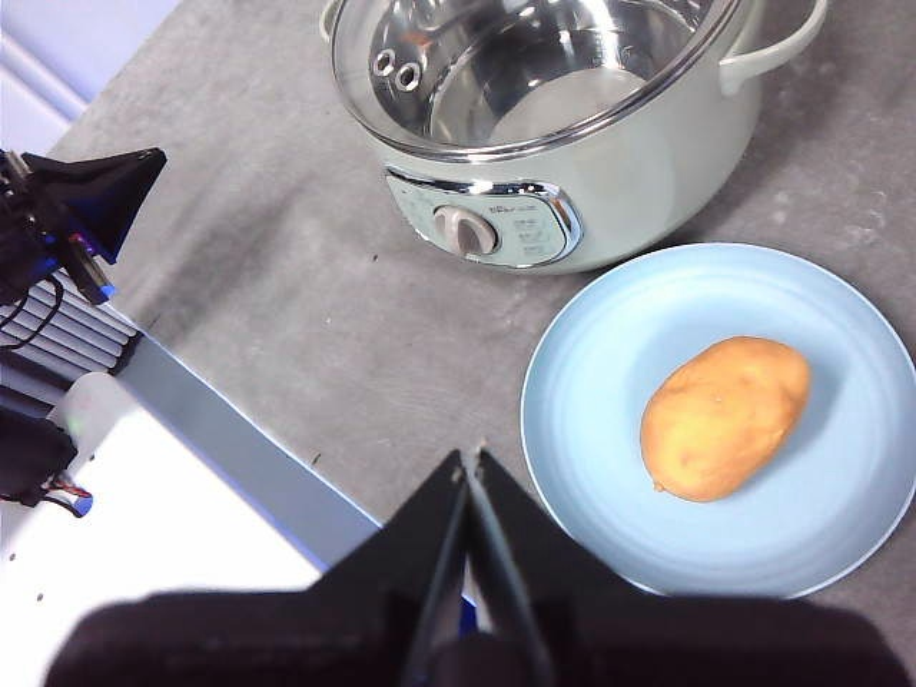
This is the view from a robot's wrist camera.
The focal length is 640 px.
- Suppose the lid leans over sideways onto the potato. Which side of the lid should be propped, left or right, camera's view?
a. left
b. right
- b. right
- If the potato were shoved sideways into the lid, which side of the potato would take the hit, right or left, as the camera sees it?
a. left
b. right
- a. left
